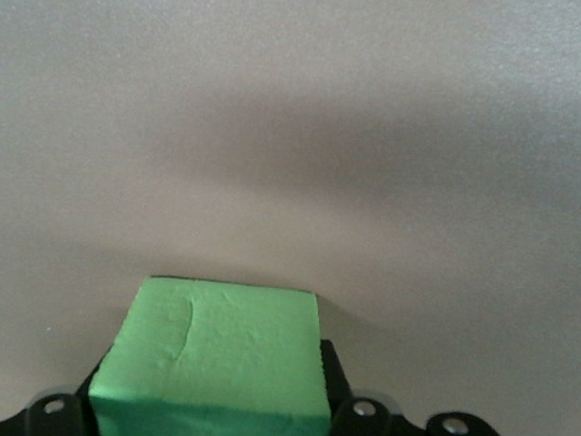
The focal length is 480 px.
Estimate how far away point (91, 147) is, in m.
0.157
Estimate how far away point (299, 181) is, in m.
0.155
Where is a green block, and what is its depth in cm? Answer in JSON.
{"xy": [209, 395], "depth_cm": 11.6}
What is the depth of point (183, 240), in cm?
16.5
